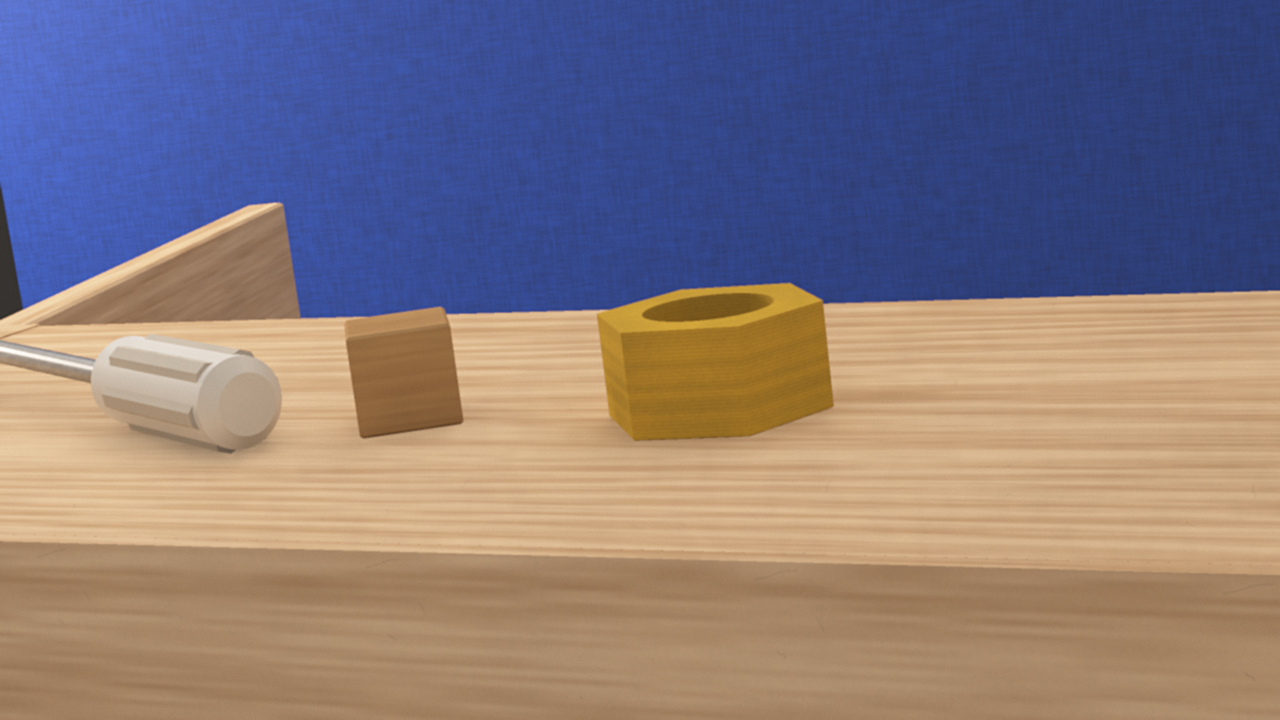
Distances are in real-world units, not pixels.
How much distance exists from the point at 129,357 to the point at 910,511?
0.606 feet

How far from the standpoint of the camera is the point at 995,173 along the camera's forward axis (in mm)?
1096

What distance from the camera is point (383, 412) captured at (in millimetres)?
440

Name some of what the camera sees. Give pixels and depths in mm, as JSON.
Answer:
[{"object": "screwdriver", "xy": [171, 388], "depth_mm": 443}]

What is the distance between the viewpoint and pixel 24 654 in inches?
15.77

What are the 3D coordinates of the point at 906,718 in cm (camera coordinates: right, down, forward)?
(3.9, 5.2, 32.8)

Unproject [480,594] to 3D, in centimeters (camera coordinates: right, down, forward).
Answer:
(-2.5, 3.7, 35.5)

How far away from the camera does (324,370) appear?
0.513 m

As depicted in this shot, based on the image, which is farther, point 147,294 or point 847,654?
point 147,294

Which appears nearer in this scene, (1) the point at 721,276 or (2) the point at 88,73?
(1) the point at 721,276

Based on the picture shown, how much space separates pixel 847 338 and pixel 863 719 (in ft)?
0.523

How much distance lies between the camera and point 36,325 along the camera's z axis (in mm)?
622

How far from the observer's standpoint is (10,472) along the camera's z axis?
0.449m

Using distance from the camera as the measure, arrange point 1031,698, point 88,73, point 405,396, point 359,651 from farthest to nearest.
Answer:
point 88,73 > point 405,396 > point 359,651 > point 1031,698

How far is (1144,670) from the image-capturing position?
0.310 meters

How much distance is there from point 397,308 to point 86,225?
188mm

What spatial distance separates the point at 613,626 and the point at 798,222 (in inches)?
31.36

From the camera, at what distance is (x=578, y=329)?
525mm
